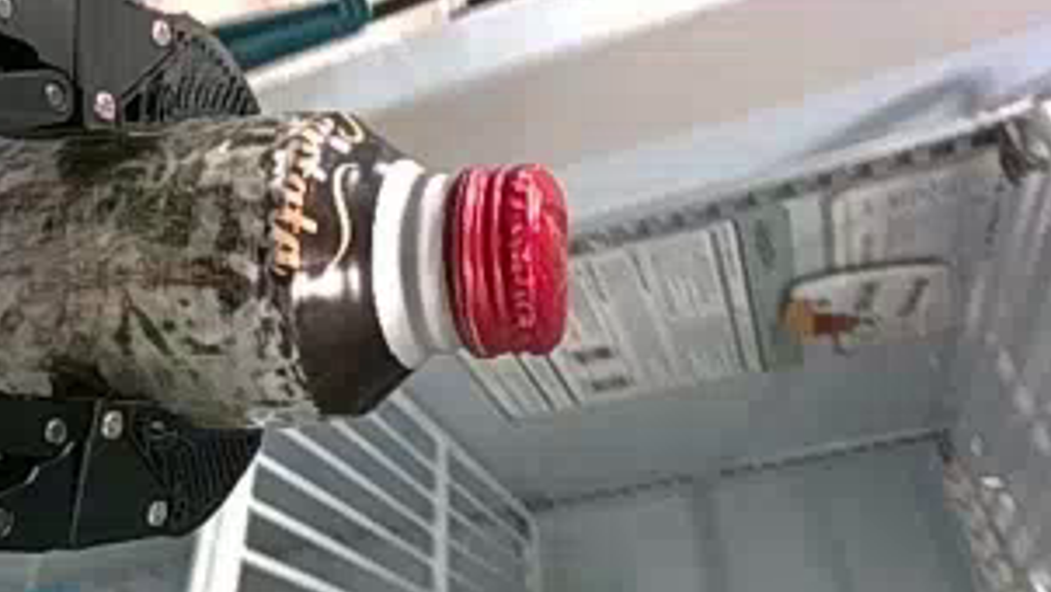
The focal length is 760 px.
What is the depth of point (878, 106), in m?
0.258
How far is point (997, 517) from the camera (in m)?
0.398
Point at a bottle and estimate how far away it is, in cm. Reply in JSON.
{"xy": [224, 269], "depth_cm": 12.0}
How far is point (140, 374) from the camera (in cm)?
13.0
